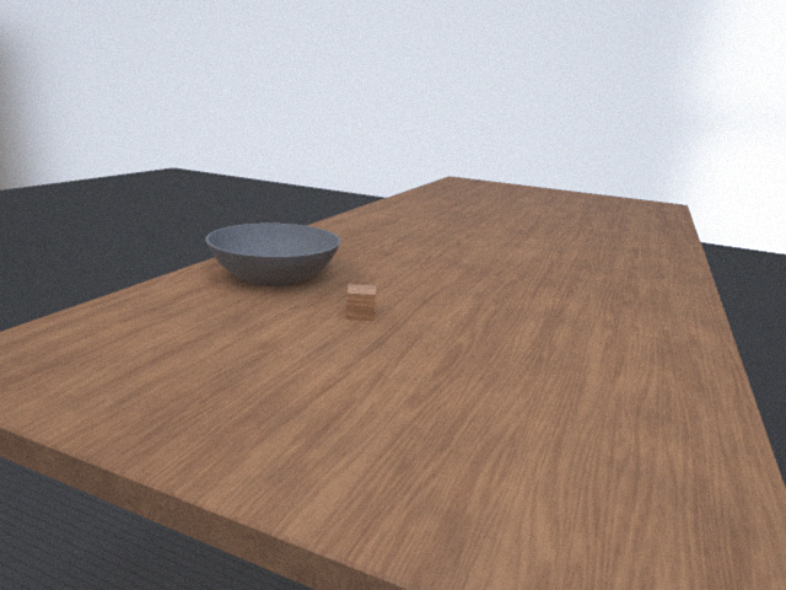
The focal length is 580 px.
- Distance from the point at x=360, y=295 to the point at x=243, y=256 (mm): 146
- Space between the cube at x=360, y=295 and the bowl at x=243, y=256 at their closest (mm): 63
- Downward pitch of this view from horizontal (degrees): 20
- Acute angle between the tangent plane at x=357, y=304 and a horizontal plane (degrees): 90
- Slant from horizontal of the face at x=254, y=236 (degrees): 61
